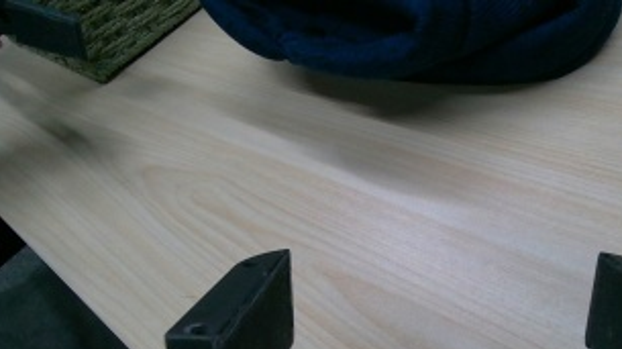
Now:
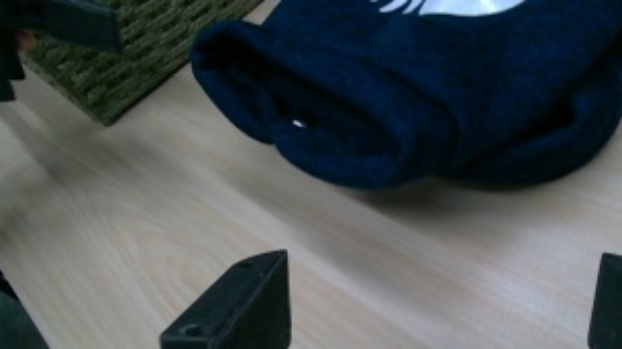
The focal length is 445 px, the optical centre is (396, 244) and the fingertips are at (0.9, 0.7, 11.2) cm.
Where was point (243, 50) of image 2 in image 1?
out of view
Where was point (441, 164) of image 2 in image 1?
[454, 44]
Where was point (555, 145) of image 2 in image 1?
[562, 29]
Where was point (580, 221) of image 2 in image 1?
[587, 108]
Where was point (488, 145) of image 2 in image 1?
[497, 30]
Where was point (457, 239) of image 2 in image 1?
[469, 136]
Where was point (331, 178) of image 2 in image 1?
[347, 69]
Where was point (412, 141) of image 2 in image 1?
[429, 11]
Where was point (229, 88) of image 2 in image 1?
[236, 9]
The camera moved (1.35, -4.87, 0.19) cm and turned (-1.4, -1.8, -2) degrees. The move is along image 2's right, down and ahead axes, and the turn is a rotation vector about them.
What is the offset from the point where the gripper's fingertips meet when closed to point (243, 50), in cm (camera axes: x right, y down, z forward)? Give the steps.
In image 1: out of view, so can't triangulate
Depth ≈ 21.9 cm
Right of the camera = (x - centre x) · depth / focal length = (243 - 396) · 21.9 / 445 = -7.5 cm
Down from the camera = (y - centre y) · depth / focal length = (50 - 244) · 21.9 / 445 = -9.5 cm
Offset = (right, down, depth) - fingertips = (-7.5, -9.5, 21.9) - (0.9, 0.7, 11.2) = (-8.4, -10.2, 10.7) cm
Would closing now pinch that exact spot? no
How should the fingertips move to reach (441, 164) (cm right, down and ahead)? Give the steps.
In image 1: (454, 44)
Lens distortion: small
With the camera's turn undone = (454, 44) rotated by (1.4, 1.8, 2) degrees = (476, 32)
Parallax in y = 32 - 164 = -132 px
Pixels from centre = 32 - 244 = -212 px
Depth = (focal length · move down - pixels from centre · move ahead) / parallax = (445 · (-4.87) - (-212) · 0.19) / (-132) = (-2167.15 - (-40.28)) / (-132) = -2126.87 / (-132) = 16.1 cm
Right of the camera = (x - centre x) · depth / focal length = (441 - 396) · 16.1 / 445 = 1.6 cm
Down from the camera = (y - centre y) · depth / focal length = (164 - 244) · 16.1 / 445 = -2.9 cm
Offset = (right, down, depth) - fingertips = (1.6, -2.9, 16.1) - (0.9, 0.7, 11.2) = (0.7, -3.6, 4.9) cm
Would closing now pinch that exact spot? no
